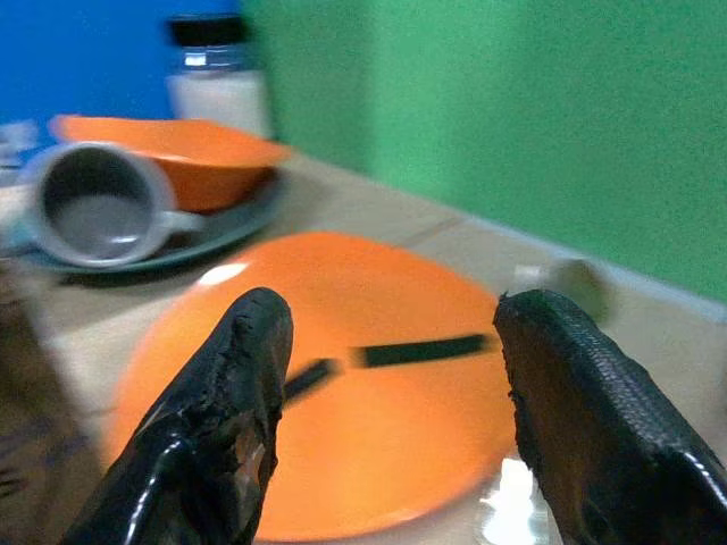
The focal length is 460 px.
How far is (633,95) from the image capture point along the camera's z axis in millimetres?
300

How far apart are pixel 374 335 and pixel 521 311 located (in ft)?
0.662

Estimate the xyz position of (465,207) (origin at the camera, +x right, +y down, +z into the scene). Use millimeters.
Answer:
(97, -56, 436)

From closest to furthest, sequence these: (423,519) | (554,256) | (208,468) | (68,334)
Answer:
(208,468)
(423,519)
(68,334)
(554,256)

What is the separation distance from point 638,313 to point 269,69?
1.610ft

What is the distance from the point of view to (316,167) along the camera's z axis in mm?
555

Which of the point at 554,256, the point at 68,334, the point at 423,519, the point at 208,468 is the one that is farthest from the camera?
the point at 554,256

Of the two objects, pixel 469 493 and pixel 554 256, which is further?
pixel 554 256

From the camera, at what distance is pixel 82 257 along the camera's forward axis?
0.327 m

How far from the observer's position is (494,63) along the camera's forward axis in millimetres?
362

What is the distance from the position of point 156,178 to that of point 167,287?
8.0 cm

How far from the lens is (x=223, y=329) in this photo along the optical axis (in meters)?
0.078

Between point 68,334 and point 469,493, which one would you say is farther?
point 68,334

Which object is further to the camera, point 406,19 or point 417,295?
point 406,19

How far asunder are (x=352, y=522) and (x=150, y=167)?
0.270 metres

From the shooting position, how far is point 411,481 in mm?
204

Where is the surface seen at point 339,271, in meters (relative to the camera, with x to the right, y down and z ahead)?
(-0.018, 0.004, 0.339)

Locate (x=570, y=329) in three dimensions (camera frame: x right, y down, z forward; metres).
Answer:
(0.034, 0.010, 0.075)

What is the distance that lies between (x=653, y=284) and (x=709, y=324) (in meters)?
0.042

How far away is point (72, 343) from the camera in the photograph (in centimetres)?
29.8

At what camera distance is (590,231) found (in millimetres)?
354

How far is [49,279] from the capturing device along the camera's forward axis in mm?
354

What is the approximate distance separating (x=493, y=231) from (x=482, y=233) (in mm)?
12
